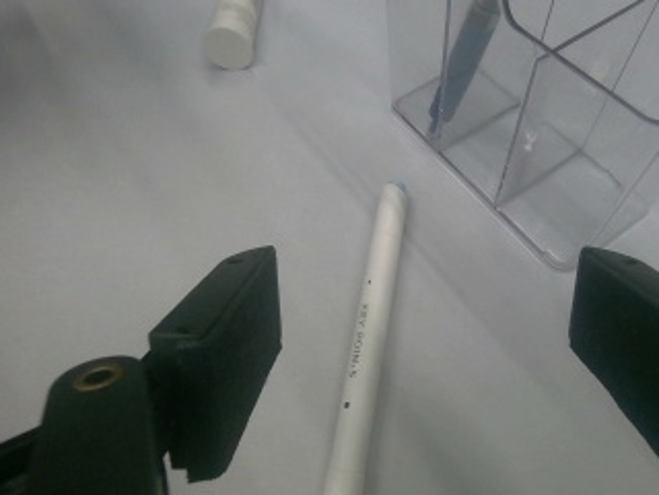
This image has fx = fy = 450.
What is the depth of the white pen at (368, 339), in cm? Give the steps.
Physical size ≈ 1.3 cm
Edges: (352, 337), (386, 343)
Size in the image = sqrt((386 - 352)^2 + (343 - 337)^2) = 35 px
Distance = focal length * physical size / size in the image = 450 * 1.3 / 35 = 16.7 cm
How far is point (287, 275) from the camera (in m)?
0.193
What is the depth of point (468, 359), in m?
0.172
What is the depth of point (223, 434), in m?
0.069
